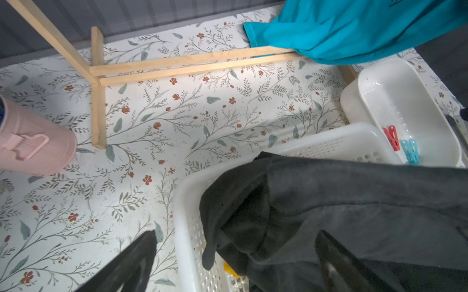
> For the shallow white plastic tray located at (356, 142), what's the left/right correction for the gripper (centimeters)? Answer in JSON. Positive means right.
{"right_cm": 21.7}
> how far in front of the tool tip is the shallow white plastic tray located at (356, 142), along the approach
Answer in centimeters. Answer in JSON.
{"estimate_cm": 19.9}
